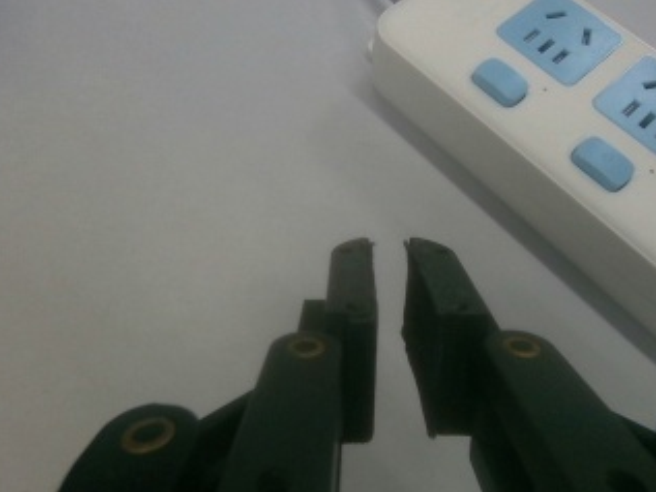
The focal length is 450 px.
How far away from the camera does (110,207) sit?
6.54 inches

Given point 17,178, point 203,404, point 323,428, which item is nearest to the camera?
point 323,428

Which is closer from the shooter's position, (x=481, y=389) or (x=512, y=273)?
(x=481, y=389)

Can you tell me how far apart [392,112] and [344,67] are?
0.030 meters

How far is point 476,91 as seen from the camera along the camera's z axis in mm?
146

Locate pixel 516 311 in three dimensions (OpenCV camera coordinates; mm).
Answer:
(64, 22, 149)

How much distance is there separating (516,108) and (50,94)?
0.179 m

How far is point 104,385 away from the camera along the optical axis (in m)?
0.144

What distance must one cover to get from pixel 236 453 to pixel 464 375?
0.137ft

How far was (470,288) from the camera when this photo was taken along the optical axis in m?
0.082

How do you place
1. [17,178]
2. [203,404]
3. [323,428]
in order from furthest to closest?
[17,178] → [203,404] → [323,428]

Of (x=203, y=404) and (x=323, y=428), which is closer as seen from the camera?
(x=323, y=428)

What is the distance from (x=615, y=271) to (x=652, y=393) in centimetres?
4.1

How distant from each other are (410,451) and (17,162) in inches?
6.89

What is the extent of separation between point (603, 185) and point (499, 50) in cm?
5.8

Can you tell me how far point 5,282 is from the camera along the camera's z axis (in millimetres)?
157

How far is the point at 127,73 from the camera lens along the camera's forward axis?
7.43 inches

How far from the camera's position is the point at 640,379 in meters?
0.140

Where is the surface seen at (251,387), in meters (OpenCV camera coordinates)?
(-0.024, 0.045, 0.142)

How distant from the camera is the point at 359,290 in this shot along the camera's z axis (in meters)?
0.083

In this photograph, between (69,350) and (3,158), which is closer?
(69,350)

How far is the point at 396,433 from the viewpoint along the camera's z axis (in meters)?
0.136

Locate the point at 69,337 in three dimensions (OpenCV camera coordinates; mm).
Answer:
(-84, 30, 149)
